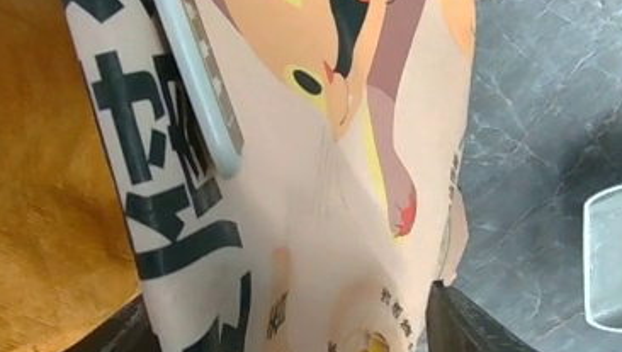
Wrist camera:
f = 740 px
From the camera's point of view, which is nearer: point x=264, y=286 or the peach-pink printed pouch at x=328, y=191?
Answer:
point x=264, y=286
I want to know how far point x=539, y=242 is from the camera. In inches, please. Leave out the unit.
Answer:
11.1
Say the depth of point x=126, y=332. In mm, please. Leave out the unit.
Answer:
114
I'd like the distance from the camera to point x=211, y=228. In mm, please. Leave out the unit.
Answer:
97
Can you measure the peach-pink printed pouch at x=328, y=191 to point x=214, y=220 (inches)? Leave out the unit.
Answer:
1.8
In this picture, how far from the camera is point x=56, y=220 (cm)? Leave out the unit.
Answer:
23.4
